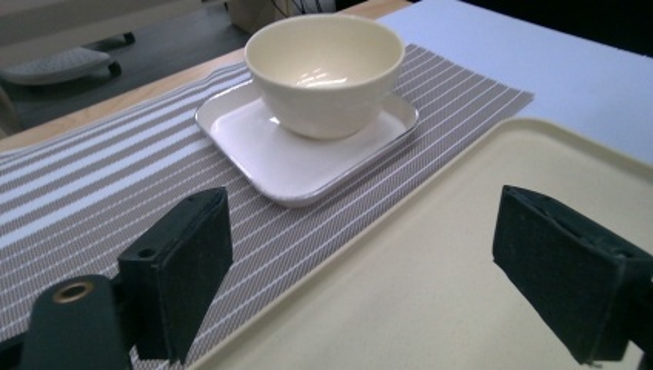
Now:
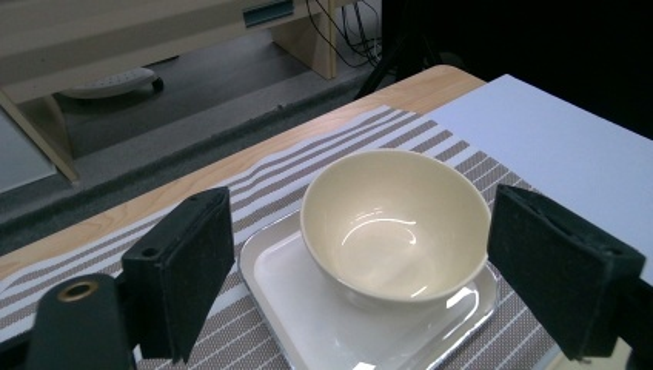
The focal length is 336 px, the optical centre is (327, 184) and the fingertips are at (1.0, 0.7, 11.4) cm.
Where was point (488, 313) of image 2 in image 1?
[409, 132]
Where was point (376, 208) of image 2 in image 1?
[314, 71]
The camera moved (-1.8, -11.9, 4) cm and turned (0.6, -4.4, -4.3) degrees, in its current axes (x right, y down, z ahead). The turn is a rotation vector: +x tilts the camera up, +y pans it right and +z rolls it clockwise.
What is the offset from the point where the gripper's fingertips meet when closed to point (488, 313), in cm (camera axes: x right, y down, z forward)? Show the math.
Match in image 1: (409, 132)
Lens distortion: small
With the camera's turn undone = (409, 132) rotated by (-0.6, 4.4, 4.3) degrees = (440, 142)
Disparity in y = 142 - 313 = -171 px
Pixels from centre = 142 - 184 = -42 px
Depth = (focal length * move down - pixels from centre * move ahead) / disparity = (336 * (-11.9) - (-42) * 4) / (-171) = (-3998.4 - (-168)) / (-171) = -3830.4 / (-171) = 22.4 cm
Right of the camera ~ 10.9 cm
Down from the camera ~ 8.7 cm
From the fingertips = (right, down, depth) - fingertips = (10.9, 8.7, 22.4) - (1.0, 0.7, 11.4) = (9.9, 8.0, 11.0) cm
Between the fingers? no
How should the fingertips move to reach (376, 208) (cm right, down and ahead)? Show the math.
Match in image 1: (314, 71)
Lens distortion: small
With the camera's turn undone = (314, 71) rotated by (-0.6, 4.4, 4.3) degrees = (348, 75)
Disparity in y = 75 - 208 = -133 px
Pixels from centre = 75 - 184 = -109 px
Depth = (focal length * move down - pixels from centre * move ahead) / disparity = (336 * (-11.9) - (-109) * 4) / (-133) = (-3998.4 - (-436)) / (-133) = -3562.4 / (-133) = 26.8 cm
Right of the camera = (x - centre x) * depth / focal length = (376 - 327) * 26.8 / 336 = 3.9 cm
Down from the camera = (y - centre y) * depth / focal length = (208 - 184) * 26.8 / 336 = 1.9 cm
From the fingertips = (right, down, depth) - fingertips = (3.9, 1.9, 26.8) - (1.0, 0.7, 11.4) = (2.9, 1.2, 15.4) cm
Between the fingers? no
